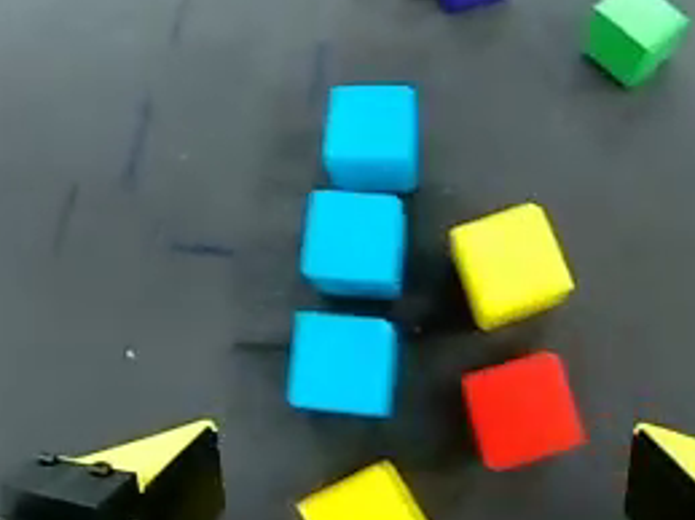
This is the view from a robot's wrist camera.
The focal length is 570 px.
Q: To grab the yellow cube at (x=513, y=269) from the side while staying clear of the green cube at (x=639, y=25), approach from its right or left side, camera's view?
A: Left.
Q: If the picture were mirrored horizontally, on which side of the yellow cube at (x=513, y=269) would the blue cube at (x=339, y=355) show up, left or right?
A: Right.
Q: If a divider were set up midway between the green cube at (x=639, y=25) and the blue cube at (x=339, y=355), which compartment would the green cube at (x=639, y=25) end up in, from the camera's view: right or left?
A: Right.
